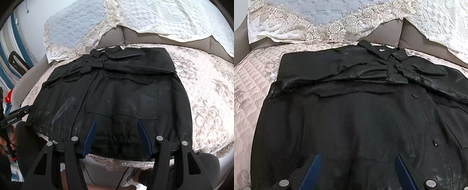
- How much distance separates the camera from the black jacket seen at (358, 122)? Give it in cm. Leave out the unit.
= 20.1
- What margin of depth does the point at (415, 20) have over the point at (265, 183)? Give it in cm. Leave out the unit.
= 40.3
- Roughly how far is the black jacket seen at (358, 122) from the point at (276, 174) in the actual scene? Give it in cm. Leave out the unit.
= 13.7
- I'm checking: the point at (279, 138) further than 24cm from the camera?
= no
- Estimate the distance between the camera and the point at (276, 90). Give it in cm. Leave out the unit.
= 24.5
